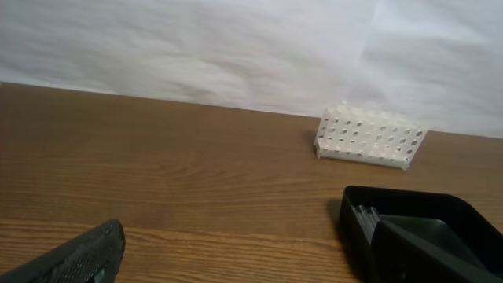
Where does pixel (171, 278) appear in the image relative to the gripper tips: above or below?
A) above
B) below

B) below

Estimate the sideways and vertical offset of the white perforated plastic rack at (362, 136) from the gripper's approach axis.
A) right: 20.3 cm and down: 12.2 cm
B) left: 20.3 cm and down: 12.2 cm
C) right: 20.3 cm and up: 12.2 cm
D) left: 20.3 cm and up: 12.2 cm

A) right: 20.3 cm and down: 12.2 cm

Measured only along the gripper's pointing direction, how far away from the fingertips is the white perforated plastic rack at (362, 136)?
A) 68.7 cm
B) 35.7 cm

B) 35.7 cm

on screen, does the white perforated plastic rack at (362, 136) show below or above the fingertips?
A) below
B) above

B) above

